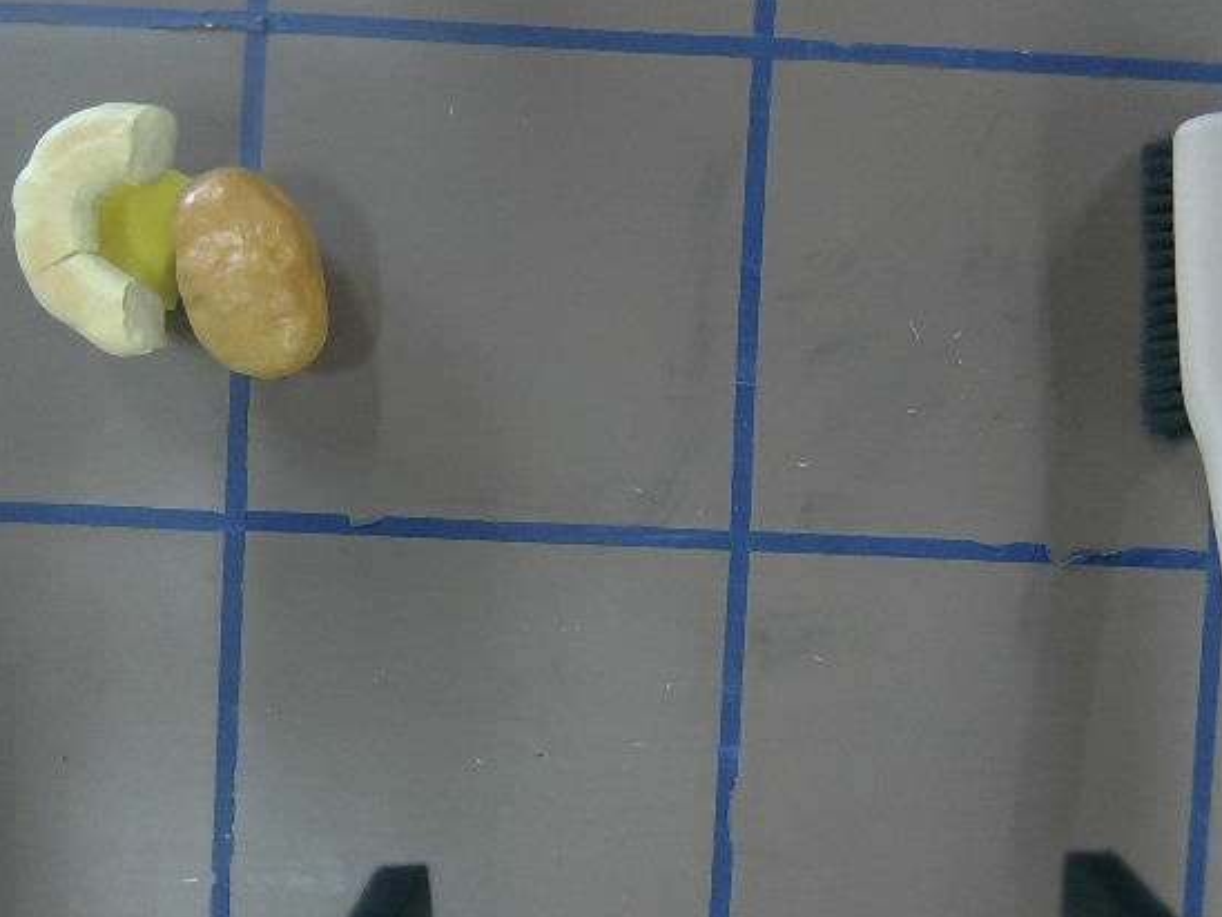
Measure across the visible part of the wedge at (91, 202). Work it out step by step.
True size ≈ 9.8 cm
Opposite edges: (85, 338), (97, 106)
Apparent size = √((97 − 85)² + (338 − 106)²) = 232 px
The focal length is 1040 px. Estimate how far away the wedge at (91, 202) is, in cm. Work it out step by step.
Distance from the camera = focal length × true size ÷ apparent size = 1040 × 9.8 ÷ 232 = 43.9 cm
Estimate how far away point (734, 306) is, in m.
0.501
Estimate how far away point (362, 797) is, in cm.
50.6
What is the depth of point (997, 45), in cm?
49.9
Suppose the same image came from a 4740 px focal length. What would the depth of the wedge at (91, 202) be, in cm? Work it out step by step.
Distance from the camera = focal length × true size ÷ apparent size = 4740 × 9.8 ÷ 232 = 200.2 cm
